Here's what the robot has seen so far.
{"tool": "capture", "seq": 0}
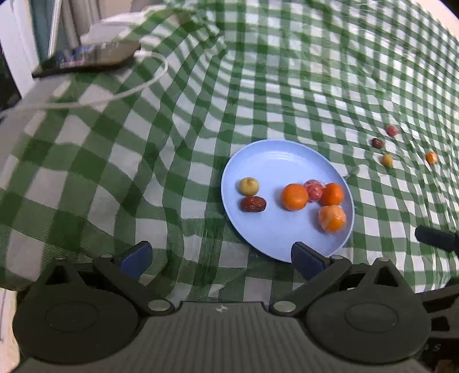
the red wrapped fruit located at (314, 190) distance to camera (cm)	28.1
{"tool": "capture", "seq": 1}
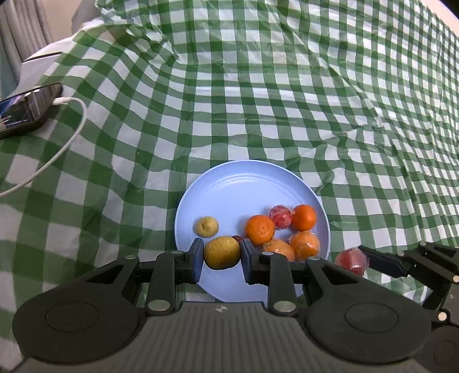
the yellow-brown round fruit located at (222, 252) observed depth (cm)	12.6
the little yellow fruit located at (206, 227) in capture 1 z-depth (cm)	25.1
